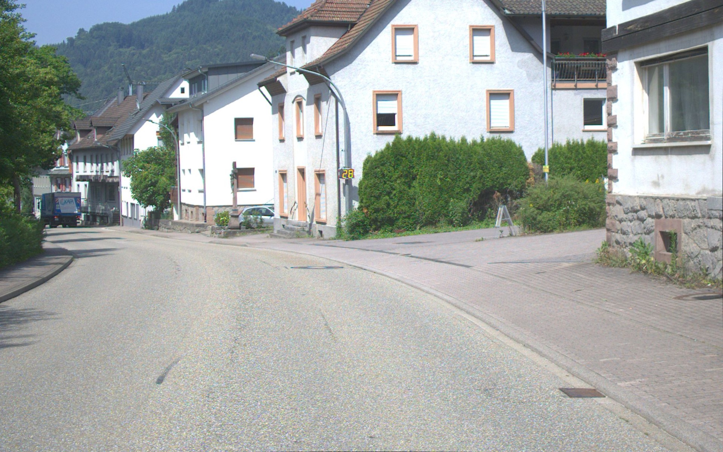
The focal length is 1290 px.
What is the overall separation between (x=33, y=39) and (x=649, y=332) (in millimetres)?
29613

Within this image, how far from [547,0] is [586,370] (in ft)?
149

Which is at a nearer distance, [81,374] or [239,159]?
[81,374]

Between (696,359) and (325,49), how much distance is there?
149 ft

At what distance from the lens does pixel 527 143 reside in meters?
50.1

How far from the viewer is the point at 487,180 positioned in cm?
4913

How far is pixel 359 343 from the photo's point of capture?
1393cm

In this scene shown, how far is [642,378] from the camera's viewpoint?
35.3 ft

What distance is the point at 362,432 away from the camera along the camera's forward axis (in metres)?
8.75

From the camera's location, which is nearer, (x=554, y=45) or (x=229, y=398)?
(x=229, y=398)

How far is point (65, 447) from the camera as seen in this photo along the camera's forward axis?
8.11 m

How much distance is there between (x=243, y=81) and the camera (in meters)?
76.3

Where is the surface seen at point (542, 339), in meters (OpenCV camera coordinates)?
(1.98, 1.27, 13.97)

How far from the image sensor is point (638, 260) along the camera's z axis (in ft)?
69.6

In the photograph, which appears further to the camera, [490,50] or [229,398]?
[490,50]

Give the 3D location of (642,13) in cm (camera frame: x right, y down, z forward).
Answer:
(460, -335, 2092)

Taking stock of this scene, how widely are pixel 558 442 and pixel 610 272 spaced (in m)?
13.1

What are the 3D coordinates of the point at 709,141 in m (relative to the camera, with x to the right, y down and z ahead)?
(5.09, -1.15, 18.75)

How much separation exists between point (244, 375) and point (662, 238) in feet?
34.3

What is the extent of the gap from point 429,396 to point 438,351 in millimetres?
3008

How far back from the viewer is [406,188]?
48594 millimetres

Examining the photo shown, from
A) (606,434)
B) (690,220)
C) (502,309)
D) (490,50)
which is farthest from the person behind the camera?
(490,50)

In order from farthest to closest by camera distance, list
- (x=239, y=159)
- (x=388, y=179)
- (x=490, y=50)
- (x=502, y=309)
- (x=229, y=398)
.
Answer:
(x=239, y=159) → (x=490, y=50) → (x=388, y=179) → (x=502, y=309) → (x=229, y=398)
